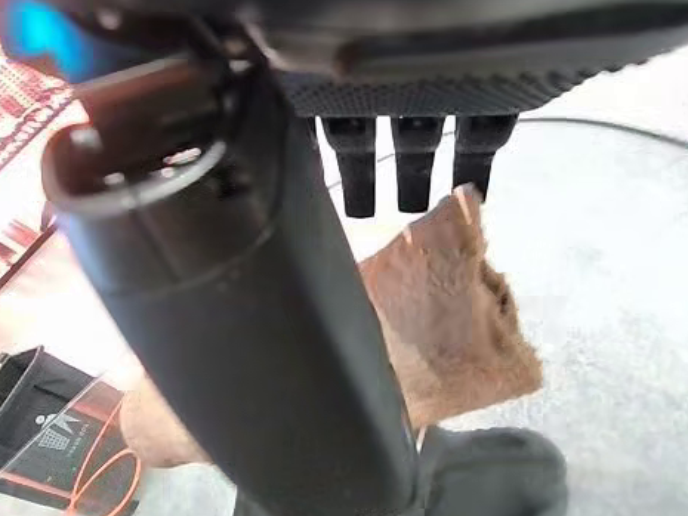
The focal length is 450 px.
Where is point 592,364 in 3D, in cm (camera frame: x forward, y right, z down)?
(50.8, 28.7, 12.3)

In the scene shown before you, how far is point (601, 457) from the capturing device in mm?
453

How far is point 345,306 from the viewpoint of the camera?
7.8 centimetres

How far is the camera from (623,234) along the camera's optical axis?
0.581 metres

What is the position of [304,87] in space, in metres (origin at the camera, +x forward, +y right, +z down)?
(0.065, -0.006, -0.025)

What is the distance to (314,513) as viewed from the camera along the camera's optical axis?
0.096 metres

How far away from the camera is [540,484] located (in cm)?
43.1

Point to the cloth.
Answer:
(443,299)

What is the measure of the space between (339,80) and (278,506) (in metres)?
0.081

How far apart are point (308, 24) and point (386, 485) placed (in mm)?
89

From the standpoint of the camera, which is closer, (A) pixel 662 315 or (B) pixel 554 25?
(B) pixel 554 25

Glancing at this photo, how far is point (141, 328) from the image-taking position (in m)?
0.066

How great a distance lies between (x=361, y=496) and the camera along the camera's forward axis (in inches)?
3.80

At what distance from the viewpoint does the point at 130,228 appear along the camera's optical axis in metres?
0.056

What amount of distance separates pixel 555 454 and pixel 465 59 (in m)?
0.483

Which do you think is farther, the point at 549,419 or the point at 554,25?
the point at 549,419

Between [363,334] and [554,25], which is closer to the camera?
[554,25]

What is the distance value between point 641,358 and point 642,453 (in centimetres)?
9.9
